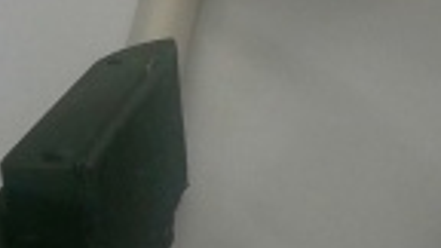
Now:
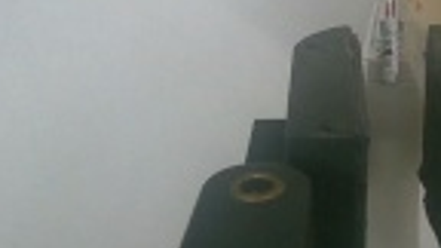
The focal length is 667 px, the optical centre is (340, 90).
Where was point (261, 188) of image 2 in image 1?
on the gripper
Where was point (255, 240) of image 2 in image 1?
on the gripper
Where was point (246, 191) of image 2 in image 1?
on the gripper
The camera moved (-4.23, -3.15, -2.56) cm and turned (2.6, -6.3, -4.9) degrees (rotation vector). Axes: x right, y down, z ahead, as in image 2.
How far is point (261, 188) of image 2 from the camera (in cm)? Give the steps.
Match in image 1: it moves with the camera, so can't triangulate
Depth ≈ 7.7 cm
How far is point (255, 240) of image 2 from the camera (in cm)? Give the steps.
Match in image 1: it moves with the camera, so can't triangulate
Depth ≈ 6.6 cm
